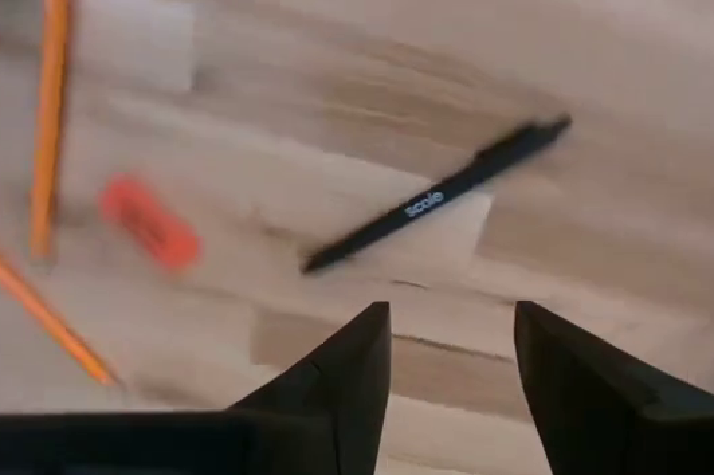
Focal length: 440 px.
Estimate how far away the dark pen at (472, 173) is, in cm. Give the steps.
Physical span ≈ 14.5 cm
Edges: (308, 273), (568, 115)
Span in the image = √((568 − 308)² + (273 − 115)²) = 304 px
Distance from the camera = focal length × physical span / span in the image = 440 × 14.5 / 304 = 21.0 cm
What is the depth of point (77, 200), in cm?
20.7
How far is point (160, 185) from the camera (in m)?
0.204
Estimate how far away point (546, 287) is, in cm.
22.9
